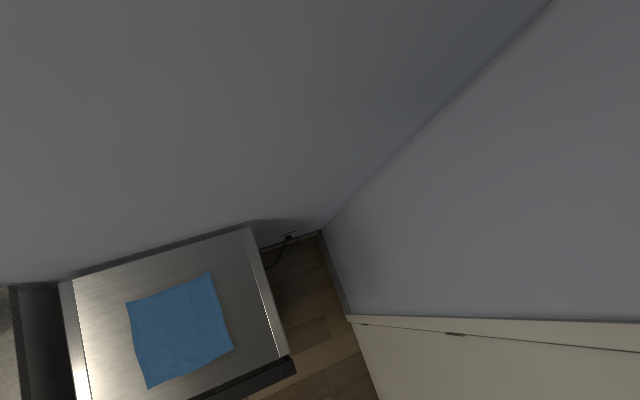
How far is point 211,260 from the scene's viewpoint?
108.4 cm

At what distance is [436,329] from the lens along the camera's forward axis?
110.4 cm

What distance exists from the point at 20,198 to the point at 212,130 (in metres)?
0.337

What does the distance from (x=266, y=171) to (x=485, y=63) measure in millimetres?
548

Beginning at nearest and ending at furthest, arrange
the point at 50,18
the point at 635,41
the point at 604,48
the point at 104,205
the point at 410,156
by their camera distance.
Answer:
the point at 50,18 < the point at 635,41 < the point at 604,48 < the point at 104,205 < the point at 410,156

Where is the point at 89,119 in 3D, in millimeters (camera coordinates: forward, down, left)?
(415, -106, 302)

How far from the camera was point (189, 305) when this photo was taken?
1019 millimetres

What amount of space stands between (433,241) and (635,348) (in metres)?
0.509

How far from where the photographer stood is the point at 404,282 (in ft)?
4.075

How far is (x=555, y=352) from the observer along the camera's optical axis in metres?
0.713

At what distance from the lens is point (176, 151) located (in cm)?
56.2

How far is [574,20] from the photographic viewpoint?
0.517m

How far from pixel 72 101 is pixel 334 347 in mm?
1888

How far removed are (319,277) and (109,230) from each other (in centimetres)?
141.4

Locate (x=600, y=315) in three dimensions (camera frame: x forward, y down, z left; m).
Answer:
(0.602, 0.220, -0.534)

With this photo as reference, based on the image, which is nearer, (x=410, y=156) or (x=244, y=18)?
(x=244, y=18)

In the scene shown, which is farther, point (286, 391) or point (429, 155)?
point (286, 391)

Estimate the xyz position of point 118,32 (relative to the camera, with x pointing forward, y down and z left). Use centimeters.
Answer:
(31.7, -16.8, 20.2)

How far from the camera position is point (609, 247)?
55.8 cm

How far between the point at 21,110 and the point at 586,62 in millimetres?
804

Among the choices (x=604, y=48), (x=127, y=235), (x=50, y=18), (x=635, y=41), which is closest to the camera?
(x=50, y=18)

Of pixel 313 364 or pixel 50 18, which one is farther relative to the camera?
pixel 313 364

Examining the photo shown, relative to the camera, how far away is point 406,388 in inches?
58.60
